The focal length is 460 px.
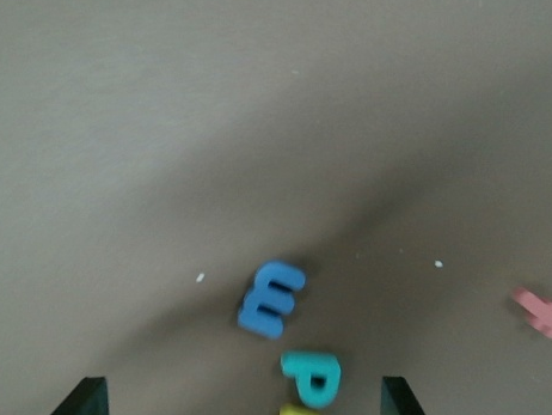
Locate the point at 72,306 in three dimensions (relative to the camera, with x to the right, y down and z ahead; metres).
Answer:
(-0.102, 0.050, 0.230)

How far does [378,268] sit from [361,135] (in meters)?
0.070

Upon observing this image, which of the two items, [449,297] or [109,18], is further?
[449,297]

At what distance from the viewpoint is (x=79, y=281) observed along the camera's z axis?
22.8 centimetres

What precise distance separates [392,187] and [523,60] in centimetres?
9.4

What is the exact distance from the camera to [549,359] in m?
0.263

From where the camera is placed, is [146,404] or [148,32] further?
[146,404]

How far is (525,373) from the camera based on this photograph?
26.3 centimetres

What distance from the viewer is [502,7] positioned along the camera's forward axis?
0.763ft

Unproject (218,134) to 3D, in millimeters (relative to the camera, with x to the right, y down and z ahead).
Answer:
(-28, -35, 226)

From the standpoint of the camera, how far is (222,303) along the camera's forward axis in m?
0.238

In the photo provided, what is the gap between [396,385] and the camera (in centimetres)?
13.9

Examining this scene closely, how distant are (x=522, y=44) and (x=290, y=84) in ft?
0.399

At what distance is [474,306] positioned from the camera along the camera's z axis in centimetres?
25.3

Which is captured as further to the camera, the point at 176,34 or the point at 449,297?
the point at 449,297

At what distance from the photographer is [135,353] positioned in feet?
0.776

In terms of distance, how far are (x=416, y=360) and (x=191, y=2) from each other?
0.218m

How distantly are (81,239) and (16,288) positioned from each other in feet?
0.133

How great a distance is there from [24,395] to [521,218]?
277 mm

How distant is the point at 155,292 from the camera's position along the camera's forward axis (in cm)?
23.3

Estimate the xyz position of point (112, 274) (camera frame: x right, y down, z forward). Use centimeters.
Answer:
(-8.1, 3.3, 23.0)
